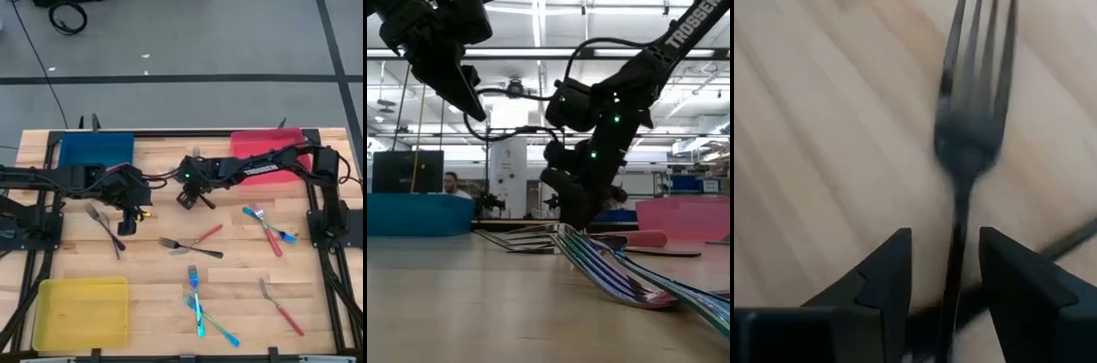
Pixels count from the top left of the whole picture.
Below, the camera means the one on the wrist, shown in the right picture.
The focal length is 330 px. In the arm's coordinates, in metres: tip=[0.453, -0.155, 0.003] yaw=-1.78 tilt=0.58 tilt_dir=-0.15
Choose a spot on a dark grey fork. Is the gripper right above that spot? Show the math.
Dark grey fork: pixel (967, 120)
Going straight down, the gripper lands at: (949, 240)
Gap right in the picture ≈ 0.007 m
Gap up in the picture ≈ 0.043 m
Picture right, in the arm's axes = (cos(yaw), sin(yaw)) = (cos(-1.78), sin(-1.78)) = (-0.208, -0.978)
Picture up, in the arm's axes = (-sin(yaw), cos(yaw)) = (0.978, -0.208)
Move = gap right * picture right + gap up * picture up = 0.007 * (-0.208, -0.978) + 0.043 * (0.978, -0.208) = (0.041, -0.016) m
Target = tip + move = (0.453, -0.155) + (0.041, -0.016) = (0.494, -0.171) m
Distance to move = sqrt(0.041^2 + (-0.016)^2) = 0.044 m
Lined up (within 0.02 m)? 0.044 >= 0.02, so no
